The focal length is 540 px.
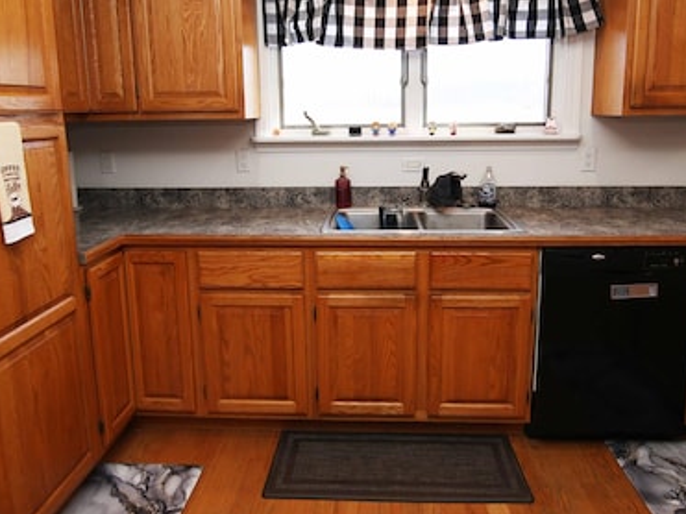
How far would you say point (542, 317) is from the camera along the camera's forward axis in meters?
2.17

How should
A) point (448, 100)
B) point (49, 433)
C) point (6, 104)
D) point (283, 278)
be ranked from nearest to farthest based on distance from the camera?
point (6, 104), point (49, 433), point (283, 278), point (448, 100)

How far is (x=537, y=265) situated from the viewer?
7.02 ft

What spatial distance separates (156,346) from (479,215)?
156cm

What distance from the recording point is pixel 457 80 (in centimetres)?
266

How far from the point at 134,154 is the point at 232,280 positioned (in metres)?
1.02

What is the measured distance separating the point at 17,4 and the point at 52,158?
467 millimetres

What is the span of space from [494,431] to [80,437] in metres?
1.64

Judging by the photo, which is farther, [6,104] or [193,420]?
[193,420]

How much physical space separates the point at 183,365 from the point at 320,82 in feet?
4.94

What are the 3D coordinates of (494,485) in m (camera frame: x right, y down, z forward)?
(0.57, 0.84, 2.10)

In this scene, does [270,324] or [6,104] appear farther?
[270,324]

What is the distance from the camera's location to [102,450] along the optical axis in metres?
2.17

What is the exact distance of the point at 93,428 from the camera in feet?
6.92

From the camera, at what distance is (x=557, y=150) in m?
2.64

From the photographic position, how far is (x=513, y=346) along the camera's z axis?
2.23 m

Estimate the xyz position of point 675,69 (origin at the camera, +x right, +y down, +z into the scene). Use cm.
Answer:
(141, -80, 217)

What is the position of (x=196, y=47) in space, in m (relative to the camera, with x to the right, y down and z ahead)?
(-0.63, -0.91, 2.26)

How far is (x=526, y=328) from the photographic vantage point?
2.20 metres

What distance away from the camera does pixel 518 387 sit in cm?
227

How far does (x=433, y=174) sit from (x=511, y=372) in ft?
3.36

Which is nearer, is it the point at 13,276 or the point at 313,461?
the point at 13,276

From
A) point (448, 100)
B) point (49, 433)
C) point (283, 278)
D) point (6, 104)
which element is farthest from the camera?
point (448, 100)
